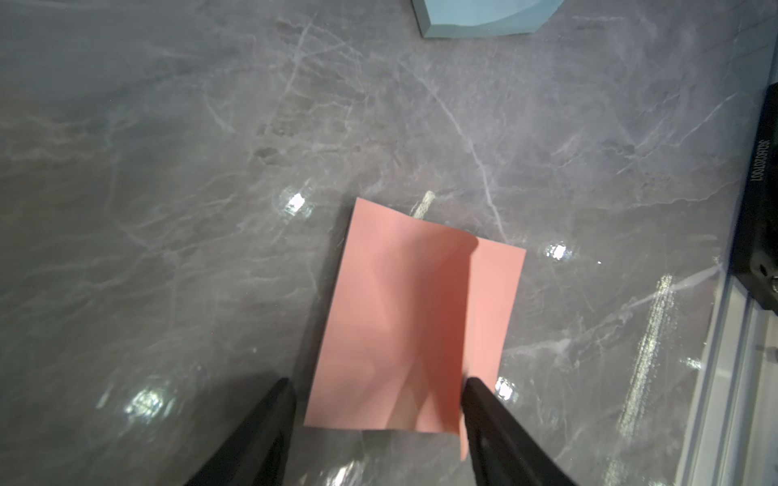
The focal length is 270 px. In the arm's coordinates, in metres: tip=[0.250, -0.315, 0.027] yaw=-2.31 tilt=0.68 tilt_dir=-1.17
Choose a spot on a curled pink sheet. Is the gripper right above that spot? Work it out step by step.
Curled pink sheet: pixel (395, 357)
Where the gripper would land: (373, 383)
Error right in the image ≈ 0.009 m
Error up in the image ≈ 0.008 m
Image right, in the arm's axes = (cos(yaw), sin(yaw)) = (cos(-2.31), sin(-2.31)) = (-0.674, -0.739)
Image up, in the arm's axes = (-sin(yaw), cos(yaw)) = (0.739, -0.674)
Move = error right × image right + error up × image up = 0.009 × (-0.674, -0.739) + 0.008 × (0.739, -0.674) = (0.000, -0.012) m
Goal = tip + move = (0.250, -0.315) + (0.000, -0.012) = (0.250, -0.327) m
Length of the move = √(0.000² + (-0.012)²) = 0.012 m
Lined up (within 0.02 m)? 0.012 < 0.02, so yes
